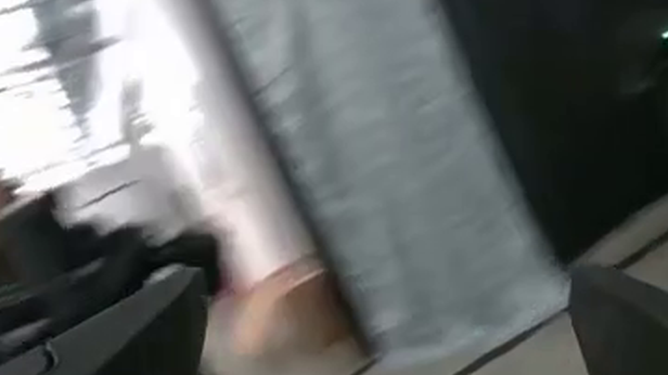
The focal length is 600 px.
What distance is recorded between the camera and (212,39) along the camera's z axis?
234.3 centimetres

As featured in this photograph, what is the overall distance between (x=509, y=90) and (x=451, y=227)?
27.68 inches

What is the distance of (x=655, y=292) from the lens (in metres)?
0.094

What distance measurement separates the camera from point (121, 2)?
3.053m

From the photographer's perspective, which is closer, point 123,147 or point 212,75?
point 212,75

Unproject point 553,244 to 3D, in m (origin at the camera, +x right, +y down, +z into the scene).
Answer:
(1.017, 0.262, 2.767)

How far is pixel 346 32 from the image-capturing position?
2316mm

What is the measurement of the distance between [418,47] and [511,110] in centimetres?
55.3

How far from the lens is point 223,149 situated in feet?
8.925

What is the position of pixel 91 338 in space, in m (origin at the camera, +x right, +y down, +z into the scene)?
(-0.031, 0.019, 0.077)

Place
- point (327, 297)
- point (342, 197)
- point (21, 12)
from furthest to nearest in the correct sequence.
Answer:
point (21, 12) > point (327, 297) > point (342, 197)

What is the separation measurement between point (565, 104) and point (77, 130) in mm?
2570

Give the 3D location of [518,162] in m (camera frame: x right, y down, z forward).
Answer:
(0.827, -0.111, 2.693)

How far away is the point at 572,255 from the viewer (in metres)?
2.809

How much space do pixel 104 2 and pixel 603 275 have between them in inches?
138.31

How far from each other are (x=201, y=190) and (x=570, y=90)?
1.845 m

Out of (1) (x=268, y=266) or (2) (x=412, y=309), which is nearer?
(2) (x=412, y=309)

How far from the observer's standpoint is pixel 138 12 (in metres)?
2.955

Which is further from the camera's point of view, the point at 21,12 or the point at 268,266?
the point at 21,12

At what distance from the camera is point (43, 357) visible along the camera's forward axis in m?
0.072

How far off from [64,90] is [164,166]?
0.676m

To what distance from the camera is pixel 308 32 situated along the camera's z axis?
228.1 centimetres

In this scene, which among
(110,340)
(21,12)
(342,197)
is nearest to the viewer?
(110,340)
